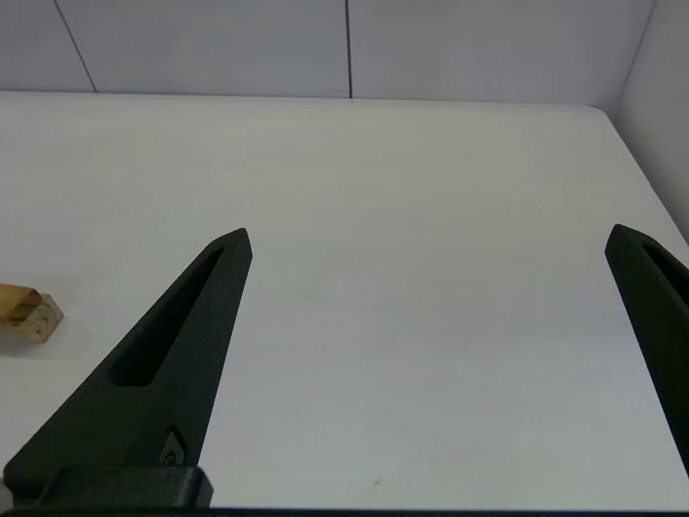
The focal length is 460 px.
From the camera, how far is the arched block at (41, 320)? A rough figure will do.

15 inches.

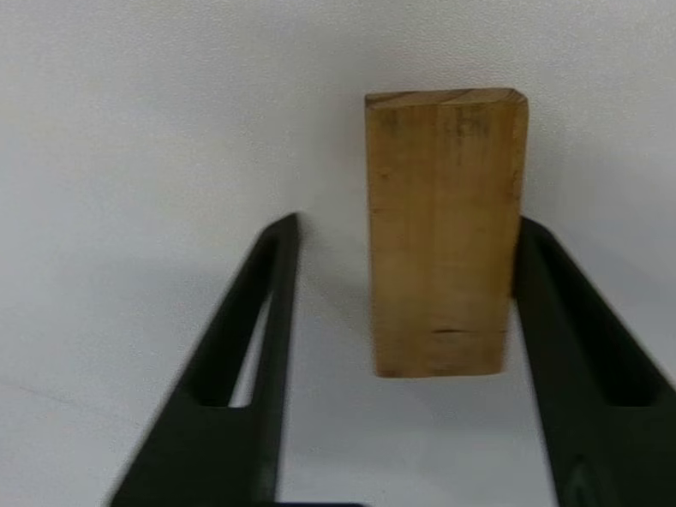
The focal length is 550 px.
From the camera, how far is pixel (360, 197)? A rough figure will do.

5 inches.

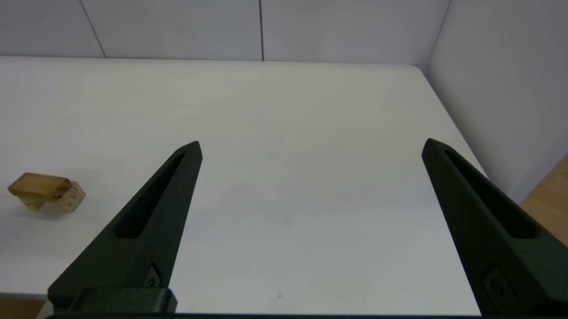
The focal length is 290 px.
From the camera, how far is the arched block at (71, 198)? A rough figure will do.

14 inches.

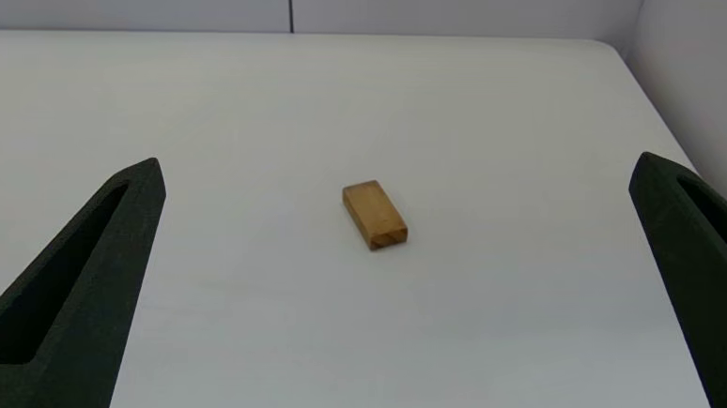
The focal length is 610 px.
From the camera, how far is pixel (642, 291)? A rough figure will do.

16 inches.

